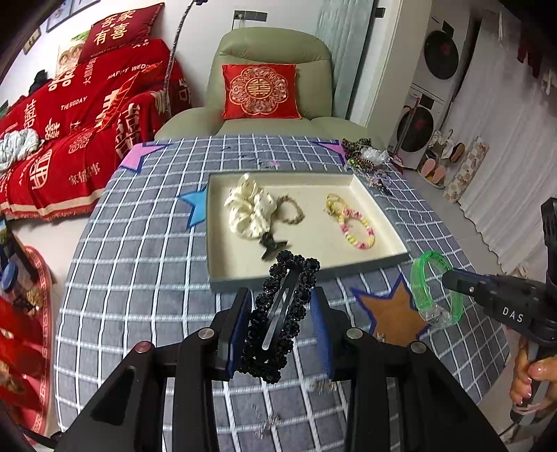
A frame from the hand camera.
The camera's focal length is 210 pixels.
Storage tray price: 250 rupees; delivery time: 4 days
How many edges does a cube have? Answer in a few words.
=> 12 edges
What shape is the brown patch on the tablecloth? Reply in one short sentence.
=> The brown patch is shaped like a star.
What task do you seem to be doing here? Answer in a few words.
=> Sorting hair accessories into a tray
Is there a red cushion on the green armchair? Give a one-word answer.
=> Yes
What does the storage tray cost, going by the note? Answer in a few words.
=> 250 rupees
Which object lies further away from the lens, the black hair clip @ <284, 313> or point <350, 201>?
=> point <350, 201>
